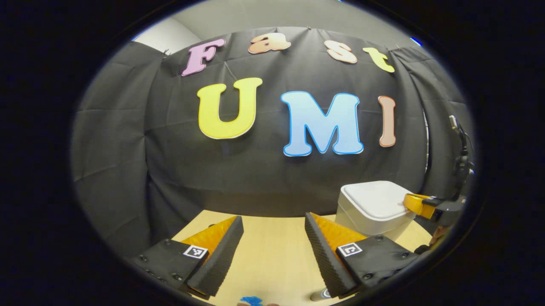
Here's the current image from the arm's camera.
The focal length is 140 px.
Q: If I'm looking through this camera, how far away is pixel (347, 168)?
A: 51.2 cm
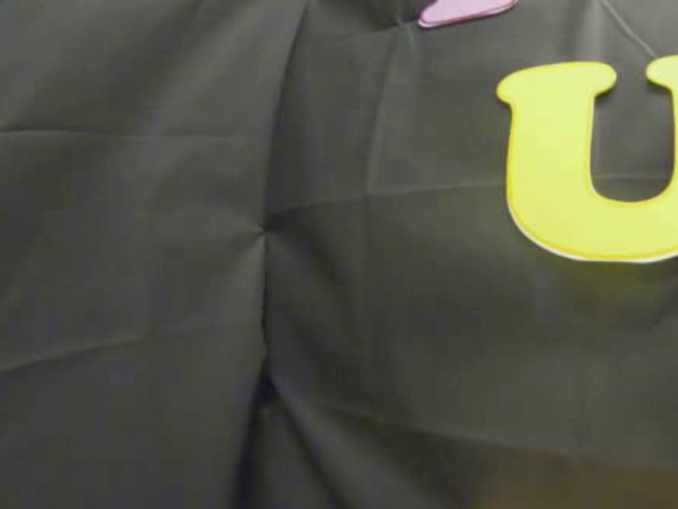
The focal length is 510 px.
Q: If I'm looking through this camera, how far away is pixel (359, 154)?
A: 87.5 cm
